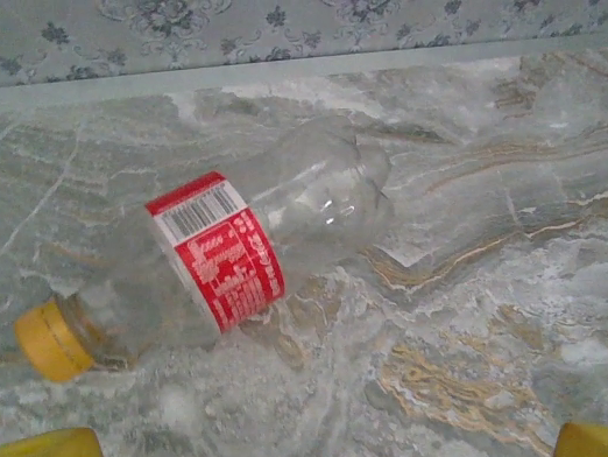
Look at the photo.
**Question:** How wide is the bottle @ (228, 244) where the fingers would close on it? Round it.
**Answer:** 6 centimetres

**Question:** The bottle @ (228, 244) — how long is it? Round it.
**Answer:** 16 centimetres

